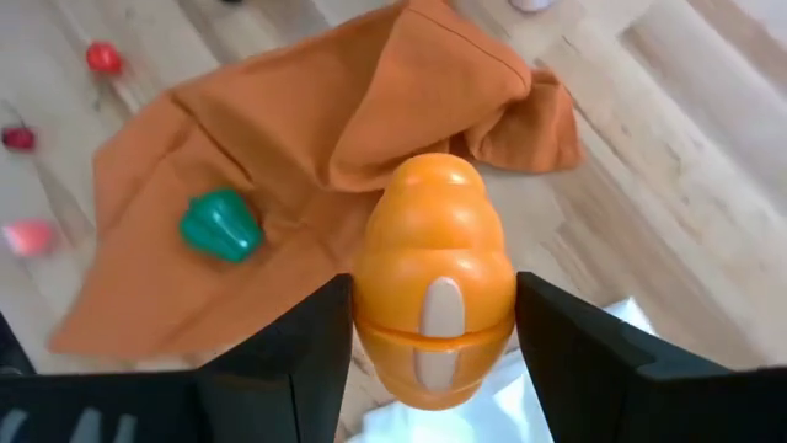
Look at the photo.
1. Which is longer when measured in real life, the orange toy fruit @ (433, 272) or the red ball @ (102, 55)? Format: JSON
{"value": "orange toy fruit"}
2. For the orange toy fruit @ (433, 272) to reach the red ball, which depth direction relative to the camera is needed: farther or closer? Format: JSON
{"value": "farther"}
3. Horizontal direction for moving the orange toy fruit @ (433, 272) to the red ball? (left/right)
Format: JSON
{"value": "left"}
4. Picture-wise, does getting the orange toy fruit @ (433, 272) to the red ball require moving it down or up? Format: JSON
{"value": "up"}
